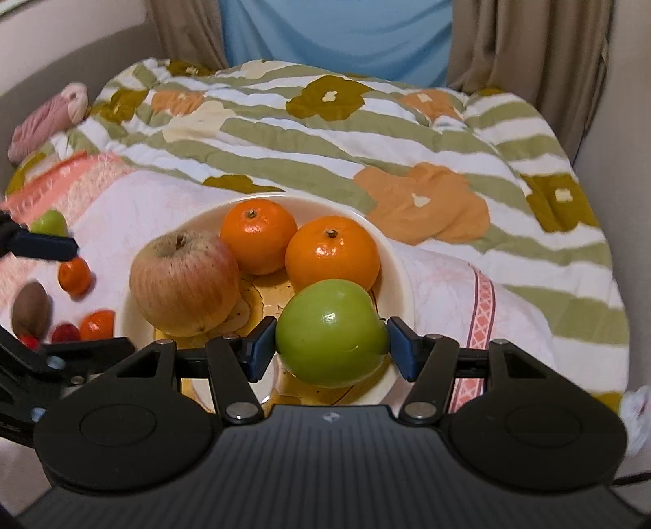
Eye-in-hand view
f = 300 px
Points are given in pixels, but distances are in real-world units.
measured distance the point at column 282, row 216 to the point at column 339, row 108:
26.0 inches.
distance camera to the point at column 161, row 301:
6.0 inches.
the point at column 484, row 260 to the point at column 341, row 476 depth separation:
17.0 inches.
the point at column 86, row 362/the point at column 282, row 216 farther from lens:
The point at column 282, row 216.
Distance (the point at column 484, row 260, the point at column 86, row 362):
20.9 inches.
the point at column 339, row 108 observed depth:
29.9 inches.
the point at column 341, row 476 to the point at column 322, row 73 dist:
43.0 inches.
